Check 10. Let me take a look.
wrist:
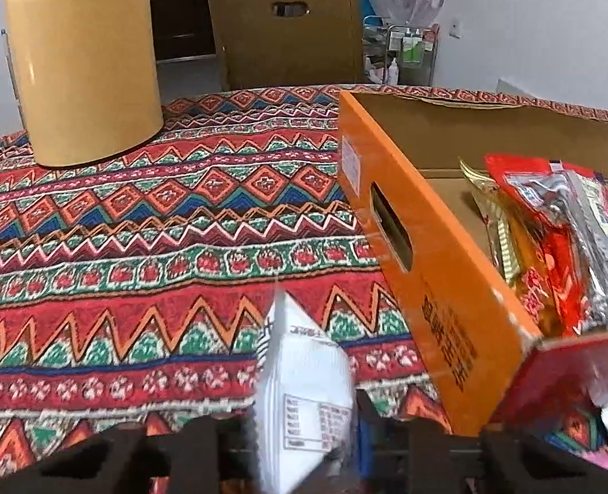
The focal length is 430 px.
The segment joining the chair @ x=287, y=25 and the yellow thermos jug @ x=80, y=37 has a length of 0.75 metres.
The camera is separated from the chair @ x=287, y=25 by 0.93 metres.
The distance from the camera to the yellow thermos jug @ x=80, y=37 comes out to 0.29 metres.
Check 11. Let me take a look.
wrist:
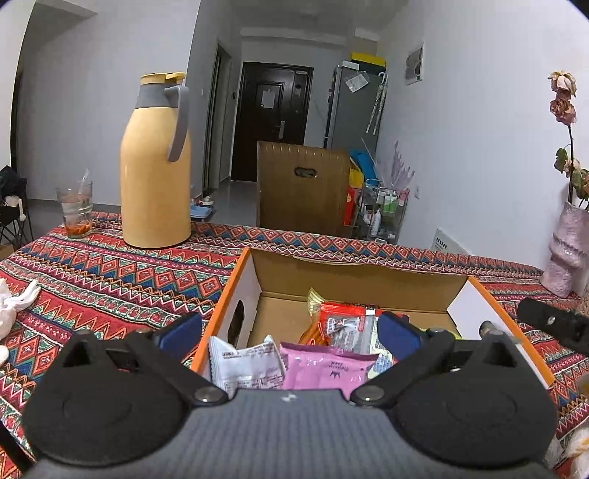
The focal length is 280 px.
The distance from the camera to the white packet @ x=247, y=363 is 0.18 metres.
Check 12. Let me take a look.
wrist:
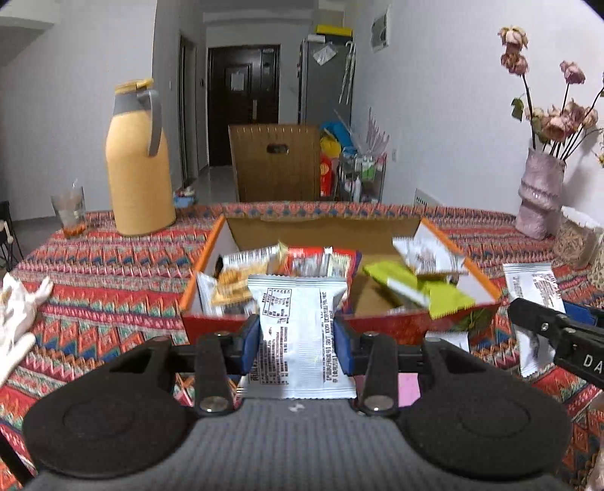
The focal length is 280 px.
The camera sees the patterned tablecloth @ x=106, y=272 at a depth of 0.39 metres.
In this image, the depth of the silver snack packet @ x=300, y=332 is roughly 0.14 metres.
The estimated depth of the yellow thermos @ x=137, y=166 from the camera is 0.45 metres.
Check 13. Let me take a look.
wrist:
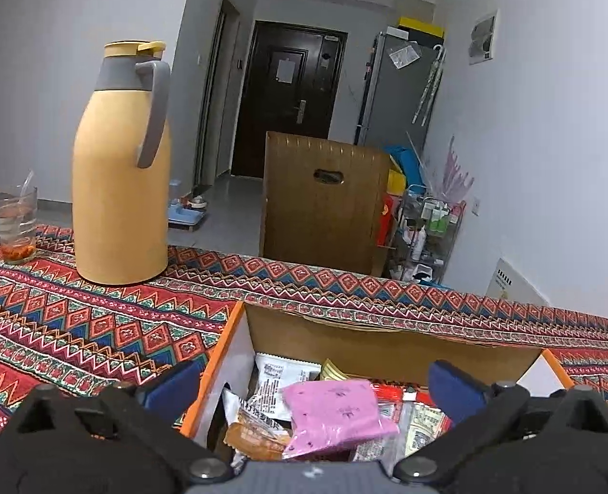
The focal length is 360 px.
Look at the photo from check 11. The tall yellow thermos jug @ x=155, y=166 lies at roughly 0.40 metres from the camera.
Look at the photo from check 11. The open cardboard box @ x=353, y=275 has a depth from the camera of 0.35 metres.
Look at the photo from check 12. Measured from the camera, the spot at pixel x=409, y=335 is 0.25 metres away.
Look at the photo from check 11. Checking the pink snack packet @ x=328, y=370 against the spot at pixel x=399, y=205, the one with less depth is the pink snack packet @ x=328, y=370.
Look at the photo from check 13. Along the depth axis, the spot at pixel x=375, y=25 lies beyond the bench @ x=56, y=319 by 3.58 metres.
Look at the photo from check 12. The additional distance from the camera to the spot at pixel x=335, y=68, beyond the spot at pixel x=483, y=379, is 2.48 metres.
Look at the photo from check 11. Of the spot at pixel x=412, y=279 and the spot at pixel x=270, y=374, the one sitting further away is the spot at pixel x=412, y=279.
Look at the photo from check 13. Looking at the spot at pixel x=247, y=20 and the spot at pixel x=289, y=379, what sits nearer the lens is the spot at pixel x=289, y=379.
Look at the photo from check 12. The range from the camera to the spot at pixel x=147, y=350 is 0.08 metres.
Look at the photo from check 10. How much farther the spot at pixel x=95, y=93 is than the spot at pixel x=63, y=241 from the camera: 0.07 metres.
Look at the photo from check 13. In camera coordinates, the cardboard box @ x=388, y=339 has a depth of 0.32 metres.
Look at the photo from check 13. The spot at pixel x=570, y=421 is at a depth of 0.07 metres.
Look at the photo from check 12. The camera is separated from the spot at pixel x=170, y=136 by 2.76 metres.
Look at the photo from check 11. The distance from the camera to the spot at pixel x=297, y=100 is 4.23 metres.
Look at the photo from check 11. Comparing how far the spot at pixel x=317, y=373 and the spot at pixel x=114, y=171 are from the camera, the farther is the spot at pixel x=114, y=171.
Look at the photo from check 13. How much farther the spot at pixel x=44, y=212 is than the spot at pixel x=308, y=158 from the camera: 1.39 metres.
